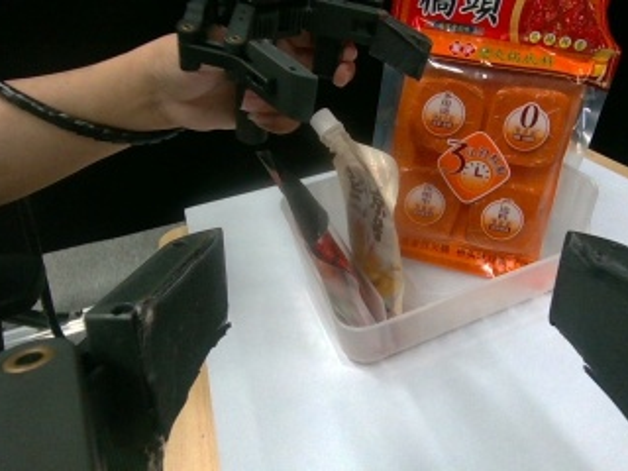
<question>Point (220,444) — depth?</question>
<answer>About 11.7 in from the camera.</answer>
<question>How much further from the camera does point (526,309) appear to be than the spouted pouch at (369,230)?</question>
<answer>2.0 in behind.</answer>
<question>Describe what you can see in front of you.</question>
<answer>A person's hand with a black gripper device is above a translucent plastic tray on a white surface, and the tray holds a large red and orange food packet, a pouch with a white cap and a dark and red packet.</answer>
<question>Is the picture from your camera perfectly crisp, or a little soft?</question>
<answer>A little soft and grainy</answer>
